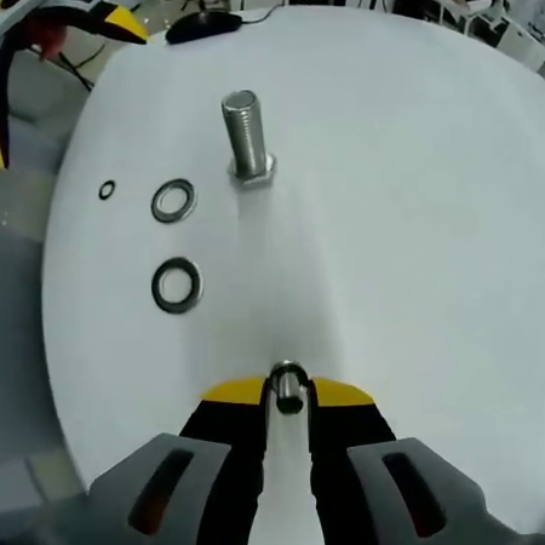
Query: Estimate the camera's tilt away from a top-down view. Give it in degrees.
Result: 14
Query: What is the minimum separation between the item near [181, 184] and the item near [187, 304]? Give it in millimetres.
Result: 26
